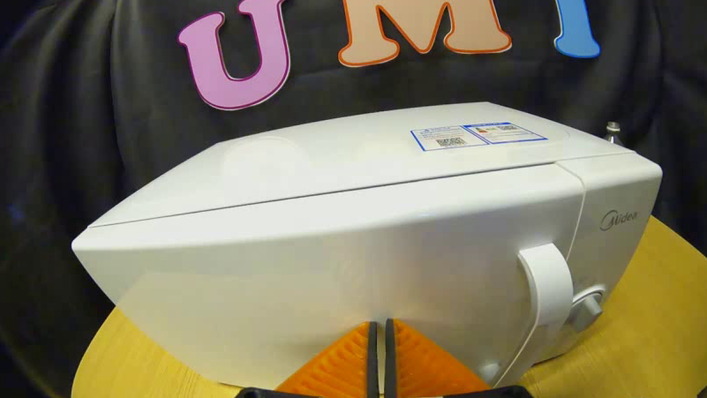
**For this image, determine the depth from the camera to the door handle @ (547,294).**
Close to 9.7 cm.

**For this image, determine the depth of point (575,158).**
Close to 11.8 cm.

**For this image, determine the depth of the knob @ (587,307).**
Close to 12.3 cm.

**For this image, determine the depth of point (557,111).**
Close to 46.0 cm.

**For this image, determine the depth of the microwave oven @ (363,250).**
Close to 11.0 cm.

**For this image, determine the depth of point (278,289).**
Close to 12.3 cm.

